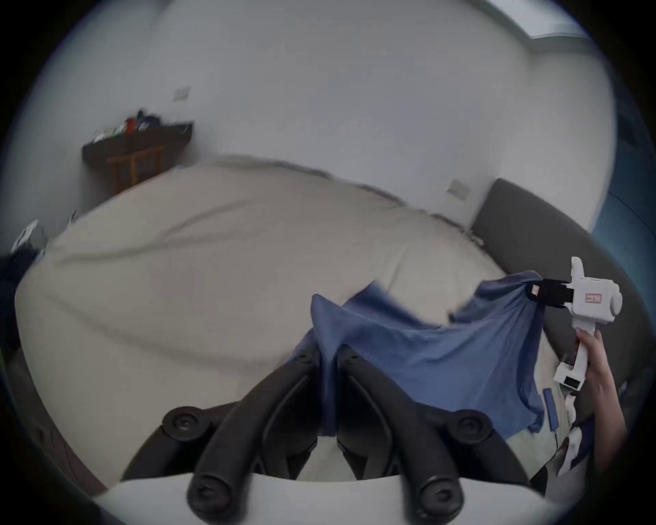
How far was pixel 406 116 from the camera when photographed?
898 mm

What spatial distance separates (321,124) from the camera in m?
0.993

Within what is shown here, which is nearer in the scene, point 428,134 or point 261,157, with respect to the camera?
point 428,134

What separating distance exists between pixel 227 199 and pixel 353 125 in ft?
2.884

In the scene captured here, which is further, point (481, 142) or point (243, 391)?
point (481, 142)

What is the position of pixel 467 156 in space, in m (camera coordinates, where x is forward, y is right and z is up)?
(0.964, 0.946, 0.723)

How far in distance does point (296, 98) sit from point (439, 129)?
0.910 meters

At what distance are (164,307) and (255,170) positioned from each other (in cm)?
92.9

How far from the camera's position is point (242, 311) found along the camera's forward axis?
0.312m

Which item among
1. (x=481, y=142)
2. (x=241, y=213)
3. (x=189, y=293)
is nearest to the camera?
(x=189, y=293)

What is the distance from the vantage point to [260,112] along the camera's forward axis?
0.953 metres

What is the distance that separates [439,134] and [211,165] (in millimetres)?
1405

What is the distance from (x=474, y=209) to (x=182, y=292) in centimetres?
171.0

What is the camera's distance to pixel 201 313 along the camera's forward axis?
27.9 cm

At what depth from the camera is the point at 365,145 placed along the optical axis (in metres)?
1.049

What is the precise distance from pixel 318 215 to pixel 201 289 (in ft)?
1.571

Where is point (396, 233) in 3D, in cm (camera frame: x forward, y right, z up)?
(75.3, 27.5, 11.9)

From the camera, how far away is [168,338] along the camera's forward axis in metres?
0.222

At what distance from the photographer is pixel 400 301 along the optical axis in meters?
0.442

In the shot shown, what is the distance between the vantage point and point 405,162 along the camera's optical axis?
3.544 feet

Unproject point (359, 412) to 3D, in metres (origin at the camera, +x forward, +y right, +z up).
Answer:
(0.065, 0.013, -0.062)

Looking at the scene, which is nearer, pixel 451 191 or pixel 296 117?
pixel 296 117

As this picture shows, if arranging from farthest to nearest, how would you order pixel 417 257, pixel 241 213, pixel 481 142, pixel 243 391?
pixel 481 142
pixel 417 257
pixel 241 213
pixel 243 391
